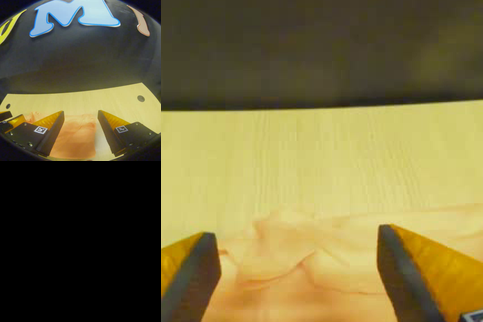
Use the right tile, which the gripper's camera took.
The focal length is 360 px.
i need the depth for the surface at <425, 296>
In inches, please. 4.1 in
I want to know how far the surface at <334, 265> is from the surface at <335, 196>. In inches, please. 3.1 in
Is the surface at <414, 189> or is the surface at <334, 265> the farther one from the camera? The surface at <414, 189>
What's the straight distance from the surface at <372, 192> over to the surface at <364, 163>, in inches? 1.7 in
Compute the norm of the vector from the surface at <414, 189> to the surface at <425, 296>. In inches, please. 9.5 in
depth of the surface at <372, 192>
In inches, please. 13.2 in
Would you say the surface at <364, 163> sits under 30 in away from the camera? Yep
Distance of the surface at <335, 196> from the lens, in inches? 13.1 in
